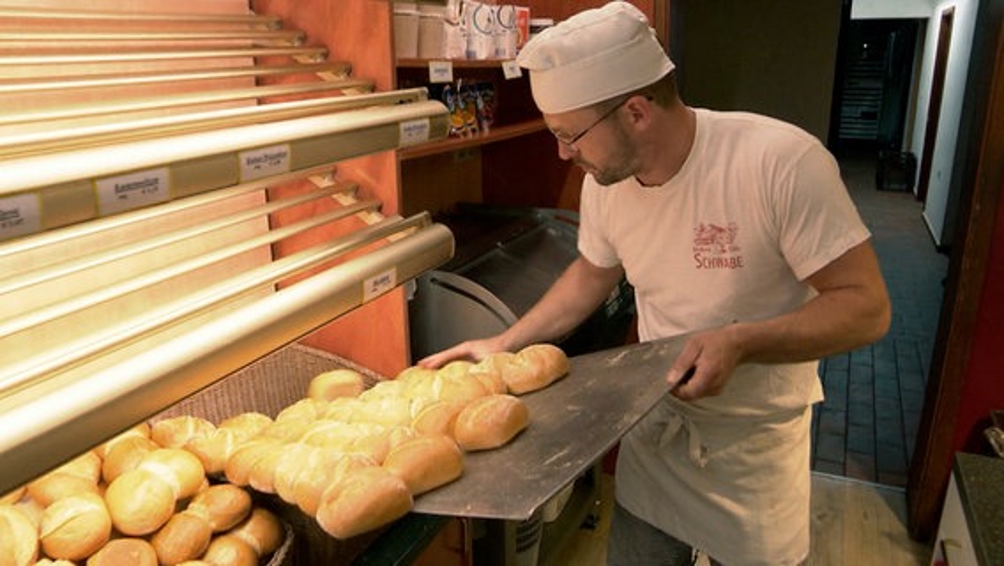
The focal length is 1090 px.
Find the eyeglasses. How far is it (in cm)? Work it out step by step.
Location: (591, 126)
Edge pixels: (562, 144), (630, 98)
Apparent size = sqrt((630 - 562)^2 + (144 - 98)^2) = 82 px
Physical size: about 12.0 cm
Distance from the camera = focal length * physical size / apparent size = 1090 * 12.0 / 82 = 159.5 cm
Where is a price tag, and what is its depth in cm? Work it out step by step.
Location: (133, 190)
Edge pixels: (98, 198), (170, 181)
Apparent size = sqrt((170 - 98)^2 + (198 - 181)^2) = 74 px
Physical size: about 7.6 cm
Distance from the camera = focal length * physical size / apparent size = 1090 * 7.6 / 74 = 111.9 cm
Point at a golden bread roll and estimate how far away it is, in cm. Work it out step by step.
Location: (363, 503)
Edge pixels: (317, 519), (407, 487)
Apparent size = sqrt((407 - 317)^2 + (519 - 487)^2) = 96 px
Physical size: about 11.0 cm
Distance from the camera = focal length * physical size / apparent size = 1090 * 11.0 / 96 = 124.9 cm
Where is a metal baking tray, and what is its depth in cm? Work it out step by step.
Location: (559, 432)
Edge pixels: (428, 513), (683, 336)
Apparent size = sqrt((683 - 428)^2 + (513 - 336)^2) = 310 px
Physical size: about 39.2 cm
Distance from the camera = focal length * physical size / apparent size = 1090 * 39.2 / 310 = 137.8 cm
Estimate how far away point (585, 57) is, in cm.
154.8
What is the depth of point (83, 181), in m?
1.058
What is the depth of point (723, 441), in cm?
175.7
